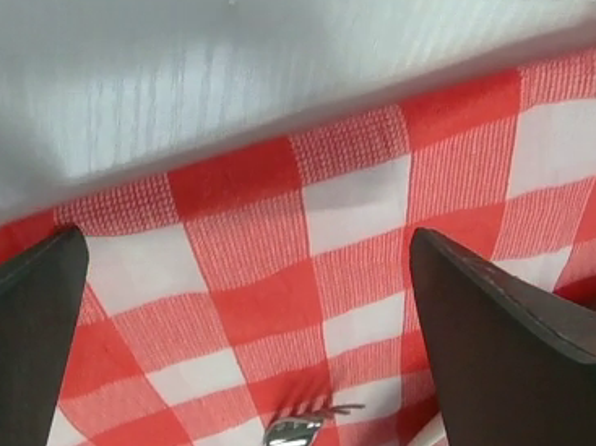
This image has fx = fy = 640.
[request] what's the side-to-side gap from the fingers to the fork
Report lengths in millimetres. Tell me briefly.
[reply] 24 mm to the right, roughly.
